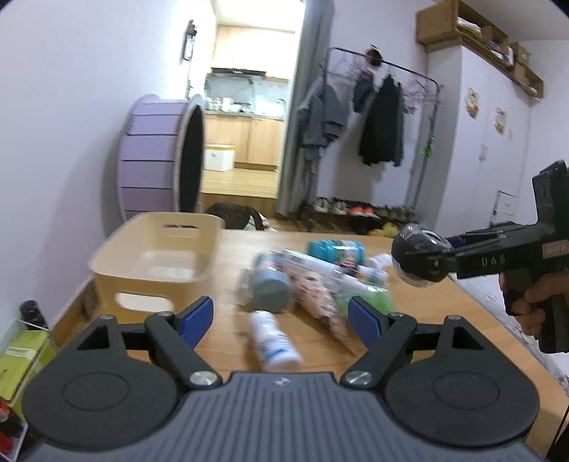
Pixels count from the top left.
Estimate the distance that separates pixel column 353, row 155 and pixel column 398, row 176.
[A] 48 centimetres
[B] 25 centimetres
[A] 48 centimetres
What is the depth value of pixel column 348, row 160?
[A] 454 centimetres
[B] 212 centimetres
[B] 212 centimetres
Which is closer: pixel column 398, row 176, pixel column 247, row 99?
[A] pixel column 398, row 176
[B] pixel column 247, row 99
[A] pixel column 398, row 176
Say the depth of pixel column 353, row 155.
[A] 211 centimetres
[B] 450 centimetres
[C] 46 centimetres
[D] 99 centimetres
[A] 211 centimetres
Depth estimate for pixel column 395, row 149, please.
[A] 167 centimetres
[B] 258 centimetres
[A] 167 centimetres
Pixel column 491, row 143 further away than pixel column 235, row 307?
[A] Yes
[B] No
[A] Yes
